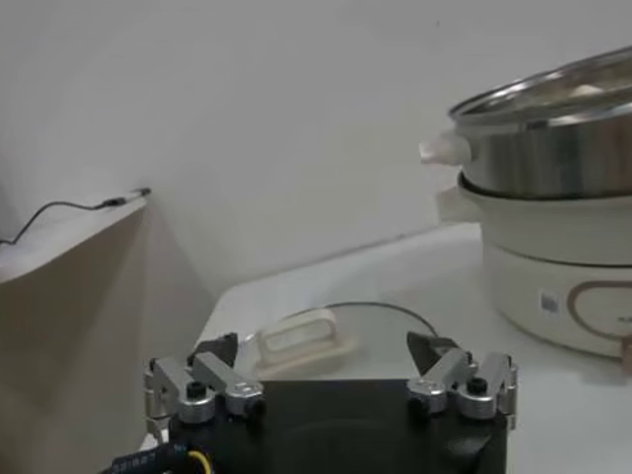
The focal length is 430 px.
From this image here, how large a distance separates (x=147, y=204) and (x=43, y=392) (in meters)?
0.497

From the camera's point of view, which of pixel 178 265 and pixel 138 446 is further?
pixel 138 446

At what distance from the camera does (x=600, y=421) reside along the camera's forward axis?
30.4 cm

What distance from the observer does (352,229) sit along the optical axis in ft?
2.503

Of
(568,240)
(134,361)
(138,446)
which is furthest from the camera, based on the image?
(138,446)

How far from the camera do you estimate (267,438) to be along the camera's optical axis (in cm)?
13.8

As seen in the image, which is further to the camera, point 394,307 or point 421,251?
point 421,251

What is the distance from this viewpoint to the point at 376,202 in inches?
29.44

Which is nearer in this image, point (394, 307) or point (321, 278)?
point (394, 307)

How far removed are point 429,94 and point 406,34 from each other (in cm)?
9.9

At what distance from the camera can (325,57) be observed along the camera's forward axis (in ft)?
2.227

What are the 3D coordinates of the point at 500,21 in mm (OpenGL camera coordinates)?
(279, 327, -658)

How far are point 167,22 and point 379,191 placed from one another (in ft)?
1.438

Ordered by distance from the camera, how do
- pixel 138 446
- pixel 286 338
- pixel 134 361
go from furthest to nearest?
pixel 138 446
pixel 134 361
pixel 286 338

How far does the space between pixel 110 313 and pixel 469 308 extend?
0.671 metres

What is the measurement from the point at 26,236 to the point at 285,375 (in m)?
0.501

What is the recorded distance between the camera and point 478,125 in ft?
1.184

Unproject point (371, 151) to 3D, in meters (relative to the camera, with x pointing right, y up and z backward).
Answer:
(0.092, 0.143, -0.721)

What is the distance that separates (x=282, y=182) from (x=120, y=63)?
0.329 m

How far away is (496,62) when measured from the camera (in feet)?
2.217

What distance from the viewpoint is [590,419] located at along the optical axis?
30.8 cm

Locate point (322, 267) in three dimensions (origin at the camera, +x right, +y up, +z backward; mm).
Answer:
(10, -53, -747)

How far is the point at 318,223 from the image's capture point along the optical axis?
0.760 metres
